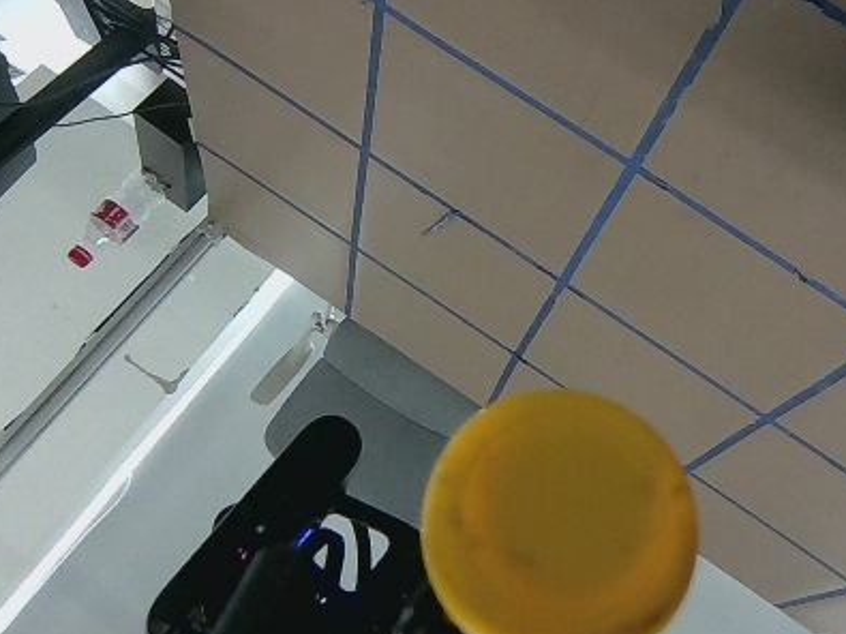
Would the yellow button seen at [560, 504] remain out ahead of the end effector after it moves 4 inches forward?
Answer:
No
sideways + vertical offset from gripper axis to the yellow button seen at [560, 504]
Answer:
0.3 inches left, then 0.9 inches down
